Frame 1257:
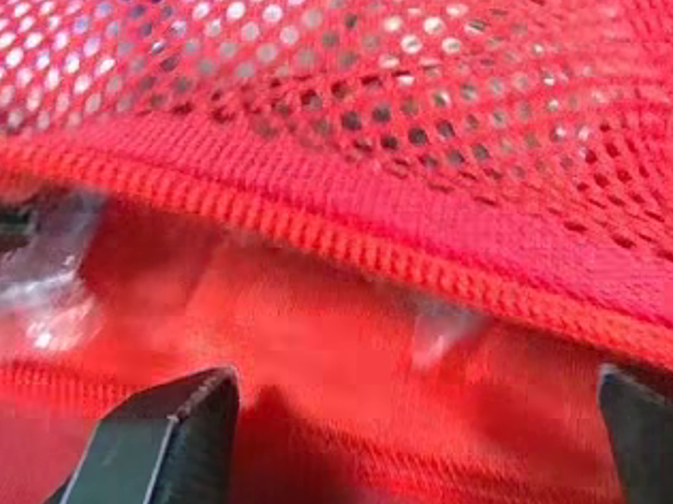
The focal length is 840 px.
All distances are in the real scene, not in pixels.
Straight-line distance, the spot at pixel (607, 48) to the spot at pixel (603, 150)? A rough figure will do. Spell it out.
Two centimetres
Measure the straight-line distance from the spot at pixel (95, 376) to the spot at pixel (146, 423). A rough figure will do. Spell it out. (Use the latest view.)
Four centimetres
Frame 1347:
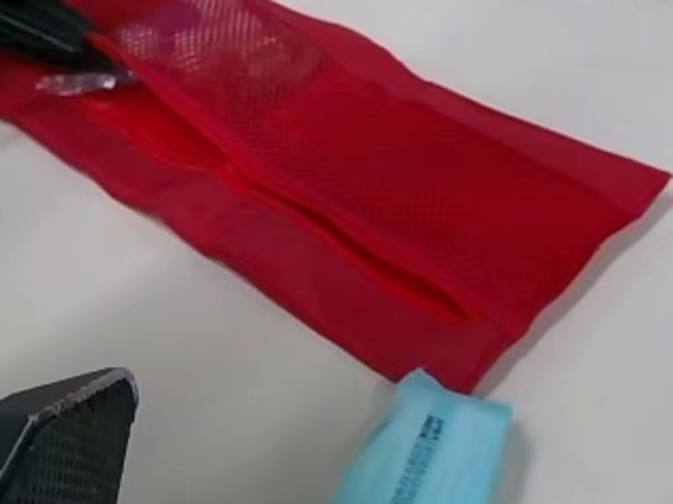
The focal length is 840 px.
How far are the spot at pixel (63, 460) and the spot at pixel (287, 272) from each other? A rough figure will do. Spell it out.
Twenty-seven centimetres
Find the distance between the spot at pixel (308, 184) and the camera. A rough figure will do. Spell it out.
Thirty-eight centimetres
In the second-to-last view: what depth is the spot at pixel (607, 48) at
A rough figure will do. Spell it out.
Twelve centimetres
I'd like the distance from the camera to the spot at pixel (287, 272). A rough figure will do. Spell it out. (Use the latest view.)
Thirty-five centimetres
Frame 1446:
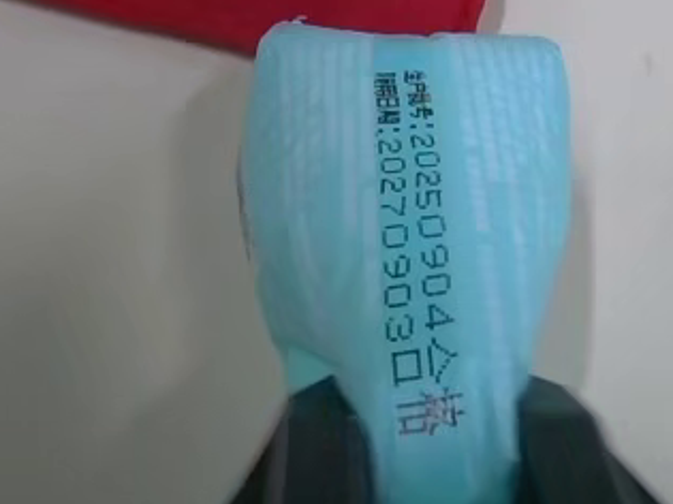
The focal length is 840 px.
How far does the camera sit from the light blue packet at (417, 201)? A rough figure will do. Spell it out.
Nine centimetres
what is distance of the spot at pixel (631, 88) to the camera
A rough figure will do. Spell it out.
Sixteen centimetres
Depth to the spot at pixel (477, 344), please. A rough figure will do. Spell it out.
Eight centimetres
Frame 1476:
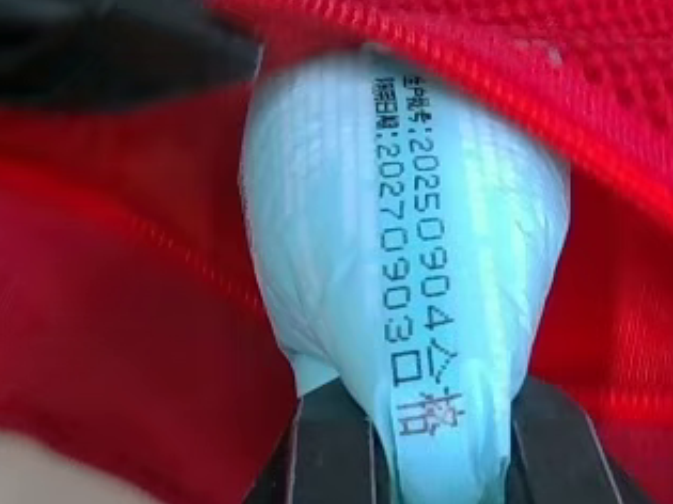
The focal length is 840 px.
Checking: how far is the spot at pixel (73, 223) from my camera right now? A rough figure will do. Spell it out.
Thirteen centimetres
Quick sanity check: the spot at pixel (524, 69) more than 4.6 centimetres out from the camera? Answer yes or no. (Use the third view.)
Yes
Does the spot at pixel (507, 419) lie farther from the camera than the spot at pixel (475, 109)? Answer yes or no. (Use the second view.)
No
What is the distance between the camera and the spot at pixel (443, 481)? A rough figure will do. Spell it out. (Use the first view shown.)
Ten centimetres
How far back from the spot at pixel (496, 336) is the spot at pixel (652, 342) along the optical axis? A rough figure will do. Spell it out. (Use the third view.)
Four centimetres
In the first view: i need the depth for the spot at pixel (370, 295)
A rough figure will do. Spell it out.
Eleven centimetres
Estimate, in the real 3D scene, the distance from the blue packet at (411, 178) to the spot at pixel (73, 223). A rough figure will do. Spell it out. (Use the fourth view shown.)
Seven centimetres
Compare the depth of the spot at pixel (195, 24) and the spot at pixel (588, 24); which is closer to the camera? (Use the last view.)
The spot at pixel (195, 24)
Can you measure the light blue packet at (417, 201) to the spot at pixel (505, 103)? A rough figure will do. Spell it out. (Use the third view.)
Two centimetres
